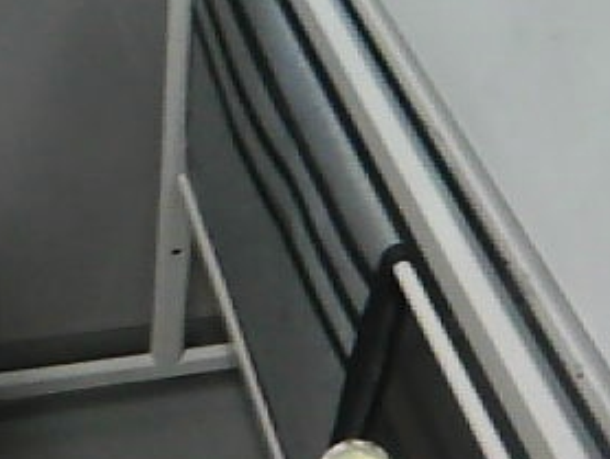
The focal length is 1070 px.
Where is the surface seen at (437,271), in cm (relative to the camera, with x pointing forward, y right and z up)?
(50.4, 6.3, -2.0)

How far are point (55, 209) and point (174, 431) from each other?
0.345 metres

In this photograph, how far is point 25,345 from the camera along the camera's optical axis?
1.255 metres

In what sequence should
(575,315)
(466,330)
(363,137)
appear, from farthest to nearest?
(363,137) > (466,330) > (575,315)

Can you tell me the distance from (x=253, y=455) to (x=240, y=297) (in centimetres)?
47.6

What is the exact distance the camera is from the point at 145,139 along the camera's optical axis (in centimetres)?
108.2

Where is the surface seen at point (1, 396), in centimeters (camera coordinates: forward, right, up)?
(128.6, -35.7, -19.7)

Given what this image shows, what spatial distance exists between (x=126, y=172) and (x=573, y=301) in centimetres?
76.4

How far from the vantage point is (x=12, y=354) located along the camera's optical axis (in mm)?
1262

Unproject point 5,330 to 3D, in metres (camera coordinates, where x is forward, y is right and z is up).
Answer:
(1.233, -0.336, -0.115)

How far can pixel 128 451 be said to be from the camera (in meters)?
1.291

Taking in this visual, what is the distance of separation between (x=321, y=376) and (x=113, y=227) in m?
0.521

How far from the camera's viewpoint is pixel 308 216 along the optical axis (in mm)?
680

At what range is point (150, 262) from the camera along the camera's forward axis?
3.967ft

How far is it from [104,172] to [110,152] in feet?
0.089

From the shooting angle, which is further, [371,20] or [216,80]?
[216,80]

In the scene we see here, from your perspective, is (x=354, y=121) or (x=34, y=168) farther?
(x=34, y=168)

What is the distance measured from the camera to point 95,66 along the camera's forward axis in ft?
3.317

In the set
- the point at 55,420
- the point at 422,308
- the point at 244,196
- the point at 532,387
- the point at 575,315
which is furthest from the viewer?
the point at 55,420

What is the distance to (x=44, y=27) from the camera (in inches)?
38.19

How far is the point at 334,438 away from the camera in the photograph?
685 millimetres

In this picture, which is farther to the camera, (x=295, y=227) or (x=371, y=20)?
(x=295, y=227)

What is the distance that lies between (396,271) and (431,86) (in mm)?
110
